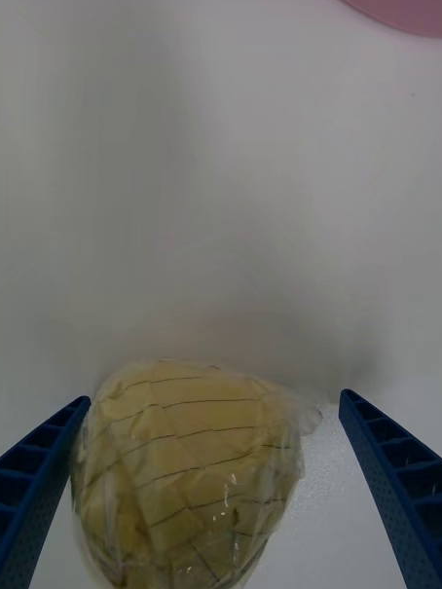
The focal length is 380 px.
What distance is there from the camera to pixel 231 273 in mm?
140

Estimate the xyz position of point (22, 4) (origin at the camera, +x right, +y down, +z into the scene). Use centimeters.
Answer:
(-6.7, -9.8, 12.8)

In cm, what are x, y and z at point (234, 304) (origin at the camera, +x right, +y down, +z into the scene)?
(0.5, 0.4, 14.2)

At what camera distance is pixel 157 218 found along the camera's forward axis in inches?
5.42

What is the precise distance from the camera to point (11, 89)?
0.131m

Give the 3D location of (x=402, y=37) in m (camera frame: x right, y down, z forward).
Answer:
(0.064, -0.090, 0.134)

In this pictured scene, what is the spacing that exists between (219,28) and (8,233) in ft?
0.338

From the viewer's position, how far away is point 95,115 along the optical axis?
133 millimetres

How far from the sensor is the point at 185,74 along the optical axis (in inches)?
5.21

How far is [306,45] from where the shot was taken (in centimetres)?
13.3

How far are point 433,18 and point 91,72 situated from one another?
0.387 ft

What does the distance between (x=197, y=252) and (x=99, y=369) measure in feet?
0.189

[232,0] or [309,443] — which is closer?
[232,0]

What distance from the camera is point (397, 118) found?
137 millimetres

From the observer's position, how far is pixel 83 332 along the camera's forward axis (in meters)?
0.141

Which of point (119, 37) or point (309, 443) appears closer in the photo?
point (119, 37)

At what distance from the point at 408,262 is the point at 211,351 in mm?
80

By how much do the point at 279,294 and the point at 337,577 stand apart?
11.6 centimetres

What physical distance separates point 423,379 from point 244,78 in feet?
0.422

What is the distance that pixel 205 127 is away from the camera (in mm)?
134
